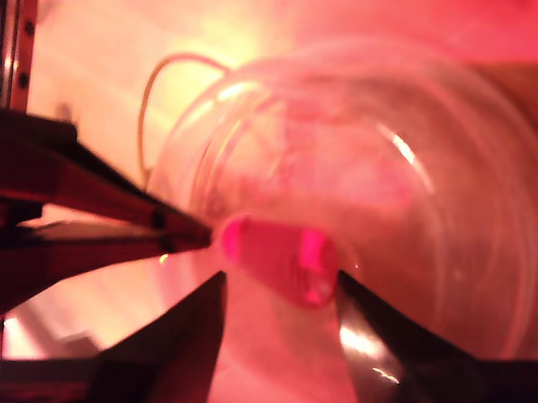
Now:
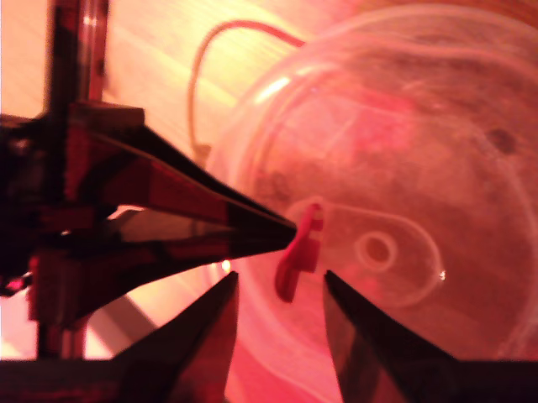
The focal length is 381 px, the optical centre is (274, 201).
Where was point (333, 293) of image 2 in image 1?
on the gripper
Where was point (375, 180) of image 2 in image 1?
[302, 193]
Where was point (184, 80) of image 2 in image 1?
[136, 110]
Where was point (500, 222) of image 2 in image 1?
[416, 228]
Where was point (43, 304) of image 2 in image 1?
out of view
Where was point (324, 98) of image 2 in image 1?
[255, 118]
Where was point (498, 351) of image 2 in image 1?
hidden
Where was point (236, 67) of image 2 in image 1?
[180, 95]
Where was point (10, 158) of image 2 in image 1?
out of view
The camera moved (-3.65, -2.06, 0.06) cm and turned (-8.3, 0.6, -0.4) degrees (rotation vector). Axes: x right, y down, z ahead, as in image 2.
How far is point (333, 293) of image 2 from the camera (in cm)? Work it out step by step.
In image 1: it moves with the camera, so can't triangulate
Estimated depth ≈ 11.3 cm
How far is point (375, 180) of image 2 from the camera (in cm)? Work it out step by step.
In image 1: (302, 193)
Lens distortion: small
Without the rotation = (302, 193) rotated by (8.3, -0.6, 0.4) degrees = (299, 137)
Parallax in x = 299 − 375 = -76 px
Pixels from centre = 299 − 274 = 25 px
Depth = (focal length × move right − pixels from centre × move ahead) ÷ parallax = (381 × (-3.65) − 25 × 0.06) ÷ (-76) = (-1390.65 − 1.5) ÷ (-76) = -1392.15 ÷ (-76) = 18.3 cm
